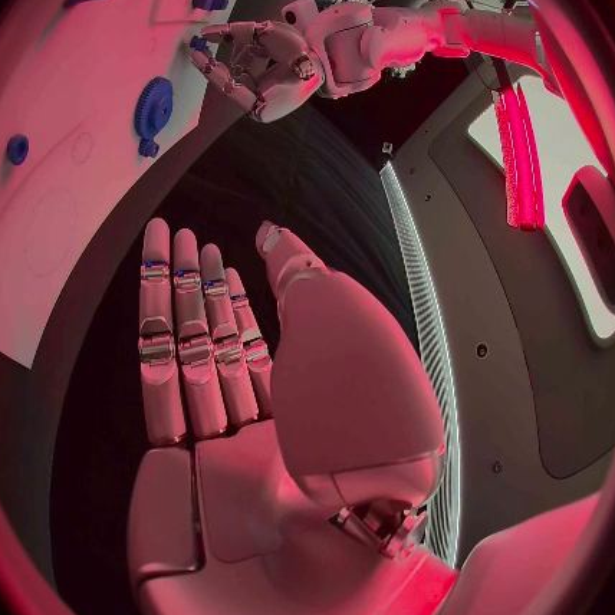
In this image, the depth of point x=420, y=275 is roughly 1.82 m.
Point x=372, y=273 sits 1.42 m from the camera.
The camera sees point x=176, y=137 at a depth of 0.22 m.
